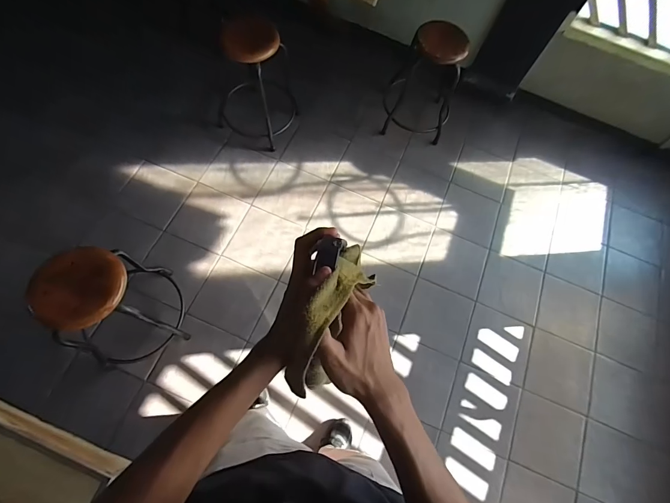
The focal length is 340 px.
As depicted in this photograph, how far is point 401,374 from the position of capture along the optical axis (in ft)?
4.624

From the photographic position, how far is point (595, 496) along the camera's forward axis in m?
1.315

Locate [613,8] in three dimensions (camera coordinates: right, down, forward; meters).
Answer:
(1.186, -1.034, 1.443)

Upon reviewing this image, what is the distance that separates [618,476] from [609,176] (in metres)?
1.416

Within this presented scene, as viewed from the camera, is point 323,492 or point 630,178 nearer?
point 323,492

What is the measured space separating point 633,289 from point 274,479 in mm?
1993

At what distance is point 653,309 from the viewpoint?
1607mm

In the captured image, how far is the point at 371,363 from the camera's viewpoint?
1.146 ft

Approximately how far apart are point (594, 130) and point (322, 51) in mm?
1514

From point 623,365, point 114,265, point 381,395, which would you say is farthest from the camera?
point 623,365

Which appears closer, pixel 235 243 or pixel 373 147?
pixel 235 243

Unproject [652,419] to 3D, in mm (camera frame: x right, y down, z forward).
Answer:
(1344, 713, 1417)

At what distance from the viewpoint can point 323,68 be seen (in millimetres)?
1772

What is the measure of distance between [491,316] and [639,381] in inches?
27.65

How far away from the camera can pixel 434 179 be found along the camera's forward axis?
1.772 metres

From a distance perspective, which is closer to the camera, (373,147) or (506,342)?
(506,342)

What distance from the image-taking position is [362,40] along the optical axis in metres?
1.740

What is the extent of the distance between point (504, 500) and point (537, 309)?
0.786 m

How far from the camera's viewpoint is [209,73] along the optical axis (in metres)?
1.765

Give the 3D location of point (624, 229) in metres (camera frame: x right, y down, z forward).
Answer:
(1.470, -0.112, 1.710)

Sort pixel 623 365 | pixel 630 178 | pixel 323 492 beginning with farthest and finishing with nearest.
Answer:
1. pixel 630 178
2. pixel 623 365
3. pixel 323 492

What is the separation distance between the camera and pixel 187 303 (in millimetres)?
1438

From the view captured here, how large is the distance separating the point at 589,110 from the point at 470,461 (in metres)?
1.835
